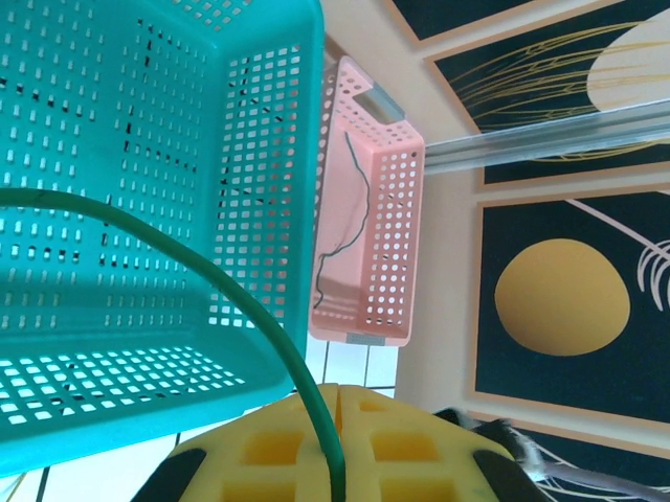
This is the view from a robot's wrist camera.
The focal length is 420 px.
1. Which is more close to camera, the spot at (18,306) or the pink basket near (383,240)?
The spot at (18,306)
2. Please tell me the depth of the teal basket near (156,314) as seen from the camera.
About 342 mm
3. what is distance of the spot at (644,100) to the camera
About 573 mm
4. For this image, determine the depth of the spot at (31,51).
About 275 mm
